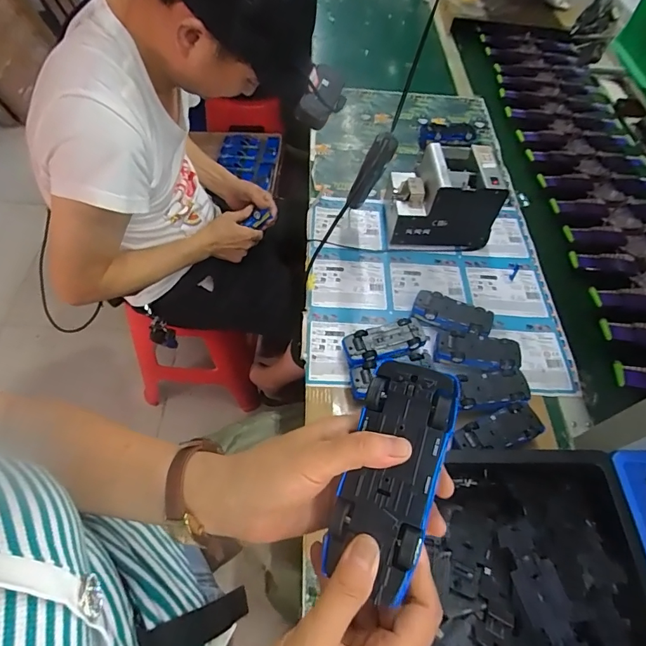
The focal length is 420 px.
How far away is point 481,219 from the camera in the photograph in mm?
794

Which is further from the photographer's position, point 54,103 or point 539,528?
point 54,103

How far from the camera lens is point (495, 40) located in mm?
1370

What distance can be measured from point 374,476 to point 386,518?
22 millimetres

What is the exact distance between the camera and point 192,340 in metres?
1.310

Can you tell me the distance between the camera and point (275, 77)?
567 mm

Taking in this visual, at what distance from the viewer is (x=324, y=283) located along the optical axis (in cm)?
76.7

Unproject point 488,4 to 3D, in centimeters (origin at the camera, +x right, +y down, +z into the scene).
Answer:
(58.7, -112.6, 149.4)

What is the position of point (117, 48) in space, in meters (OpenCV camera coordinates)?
(-0.269, -0.360, 0.553)

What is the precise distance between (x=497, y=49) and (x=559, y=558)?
1509 millimetres

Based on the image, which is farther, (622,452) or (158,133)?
(158,133)

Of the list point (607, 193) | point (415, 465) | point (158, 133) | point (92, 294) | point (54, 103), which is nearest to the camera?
point (415, 465)

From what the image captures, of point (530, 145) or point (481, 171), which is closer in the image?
point (481, 171)

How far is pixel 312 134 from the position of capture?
38.04 inches

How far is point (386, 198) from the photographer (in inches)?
35.68

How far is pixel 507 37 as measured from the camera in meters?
1.382

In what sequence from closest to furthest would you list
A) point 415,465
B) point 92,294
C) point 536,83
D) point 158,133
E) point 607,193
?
point 415,465 → point 158,133 → point 92,294 → point 607,193 → point 536,83

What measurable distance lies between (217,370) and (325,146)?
647 mm

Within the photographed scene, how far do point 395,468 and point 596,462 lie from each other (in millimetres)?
430

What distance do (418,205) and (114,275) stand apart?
0.557 m

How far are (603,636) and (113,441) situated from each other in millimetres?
541

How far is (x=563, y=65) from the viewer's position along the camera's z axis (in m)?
1.375

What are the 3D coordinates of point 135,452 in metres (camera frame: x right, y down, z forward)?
(-0.126, 0.087, 0.285)
